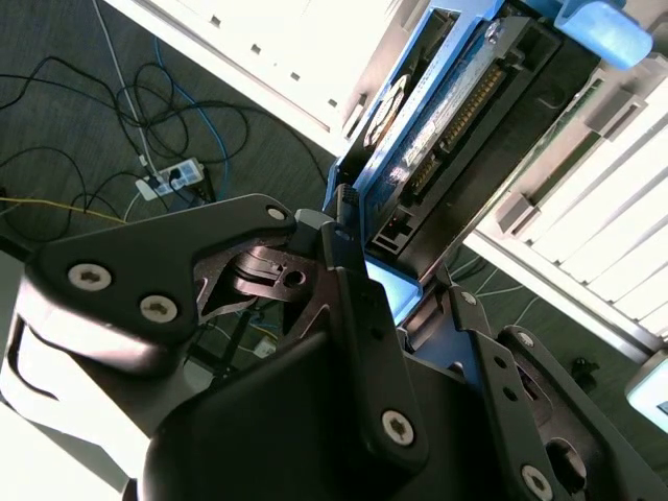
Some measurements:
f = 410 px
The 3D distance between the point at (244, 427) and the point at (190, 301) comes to 24 millimeters.
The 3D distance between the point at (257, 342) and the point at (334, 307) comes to 1636 millimeters.
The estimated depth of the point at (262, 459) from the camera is 59 millimeters.
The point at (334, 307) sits 91 millimeters from the camera.
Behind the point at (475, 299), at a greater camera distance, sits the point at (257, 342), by 1527 millimeters.
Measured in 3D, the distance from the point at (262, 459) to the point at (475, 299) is 91 millimeters.
